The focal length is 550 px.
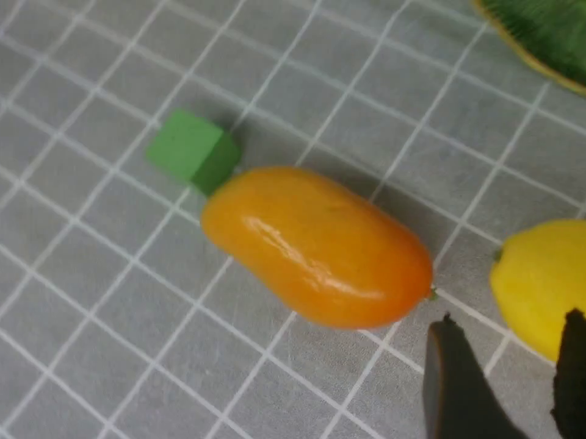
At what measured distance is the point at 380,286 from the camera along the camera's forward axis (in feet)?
0.80

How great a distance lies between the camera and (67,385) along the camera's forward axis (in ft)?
0.99

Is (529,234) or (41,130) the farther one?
(41,130)

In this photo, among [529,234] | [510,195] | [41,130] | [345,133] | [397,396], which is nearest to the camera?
[529,234]

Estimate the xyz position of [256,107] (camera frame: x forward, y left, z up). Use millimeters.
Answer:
(339, 22, 68)

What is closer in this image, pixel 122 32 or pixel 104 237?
pixel 104 237

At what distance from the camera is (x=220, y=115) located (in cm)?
34.1

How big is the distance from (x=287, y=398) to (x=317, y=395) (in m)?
0.01

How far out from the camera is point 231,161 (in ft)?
1.05

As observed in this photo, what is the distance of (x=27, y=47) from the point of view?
0.38 m

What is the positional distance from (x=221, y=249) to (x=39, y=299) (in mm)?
110

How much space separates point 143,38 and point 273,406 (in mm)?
250

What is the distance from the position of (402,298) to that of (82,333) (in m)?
0.18

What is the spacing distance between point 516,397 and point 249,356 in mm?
133

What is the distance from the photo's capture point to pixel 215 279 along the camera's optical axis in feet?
1.01

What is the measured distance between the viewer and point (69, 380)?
302 millimetres

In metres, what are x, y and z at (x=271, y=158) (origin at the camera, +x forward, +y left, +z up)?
(0.326, 0.013, 0.036)

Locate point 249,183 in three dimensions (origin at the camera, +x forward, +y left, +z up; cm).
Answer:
(27.1, 2.1, 1.8)

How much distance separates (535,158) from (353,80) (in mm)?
112

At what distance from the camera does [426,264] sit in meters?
0.25

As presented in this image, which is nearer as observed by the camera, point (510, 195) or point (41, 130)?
point (510, 195)

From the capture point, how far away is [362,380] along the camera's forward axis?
278 millimetres

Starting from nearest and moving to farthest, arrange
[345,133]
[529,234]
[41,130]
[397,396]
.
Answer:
[529,234], [397,396], [345,133], [41,130]
